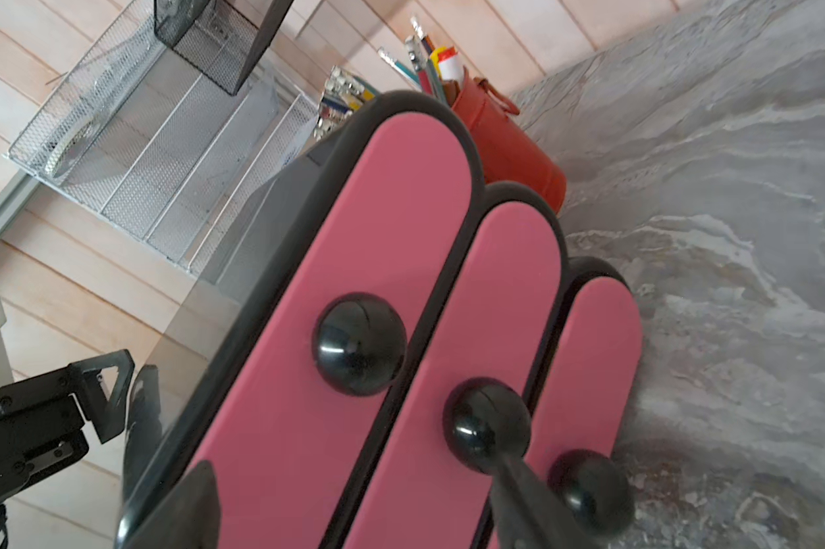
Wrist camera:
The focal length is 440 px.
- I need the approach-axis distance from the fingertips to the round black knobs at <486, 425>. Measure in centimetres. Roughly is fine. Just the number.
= 5
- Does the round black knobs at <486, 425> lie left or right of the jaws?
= right
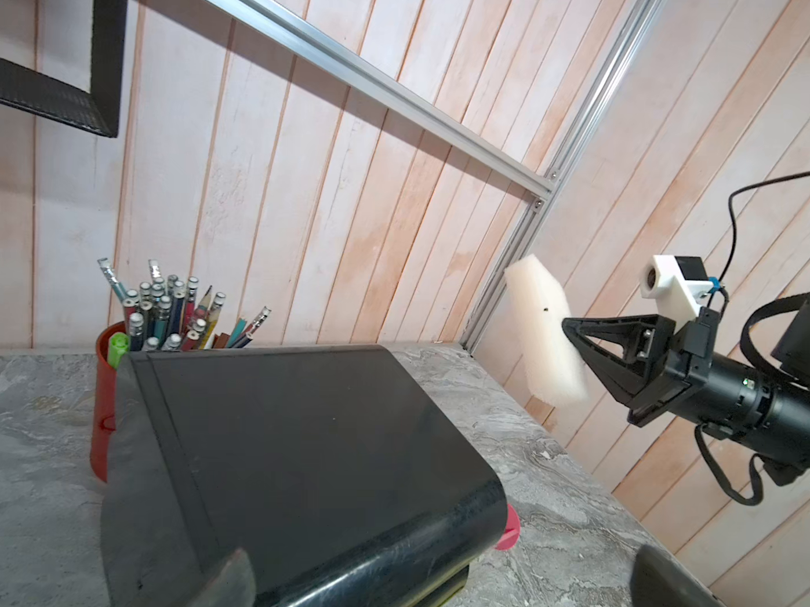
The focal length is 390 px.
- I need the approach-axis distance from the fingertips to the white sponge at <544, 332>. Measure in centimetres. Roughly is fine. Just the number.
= 21
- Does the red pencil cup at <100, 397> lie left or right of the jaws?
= left
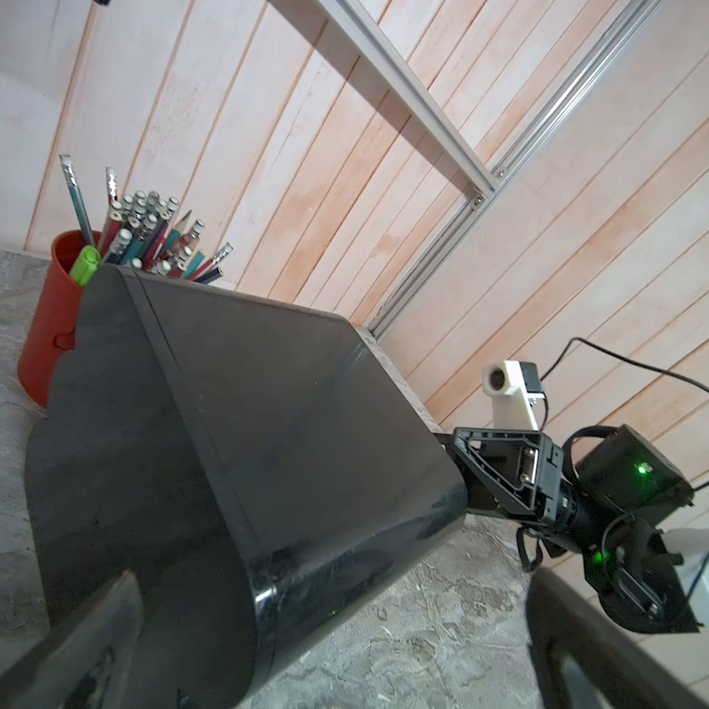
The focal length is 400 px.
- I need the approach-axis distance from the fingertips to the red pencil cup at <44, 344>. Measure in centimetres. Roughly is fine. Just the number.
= 21
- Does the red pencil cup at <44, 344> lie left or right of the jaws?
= left
